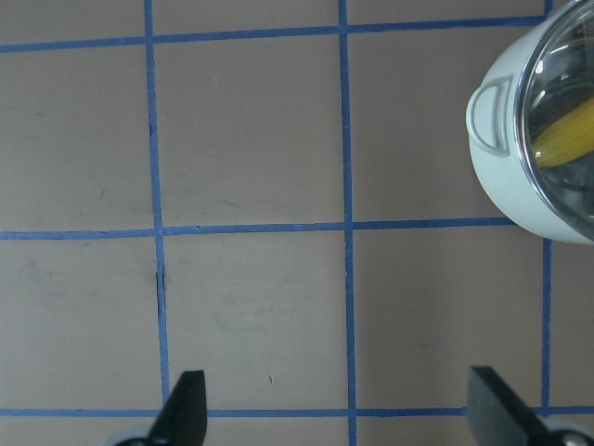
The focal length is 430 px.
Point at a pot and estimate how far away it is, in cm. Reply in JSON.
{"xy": [551, 155], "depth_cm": 43.2}
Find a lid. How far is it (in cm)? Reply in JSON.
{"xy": [555, 113], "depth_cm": 47.0}
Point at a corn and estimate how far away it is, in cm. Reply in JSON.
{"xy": [568, 138], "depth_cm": 43.1}
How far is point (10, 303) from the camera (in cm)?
55.7
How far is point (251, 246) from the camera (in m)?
0.536
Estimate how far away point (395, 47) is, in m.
0.514
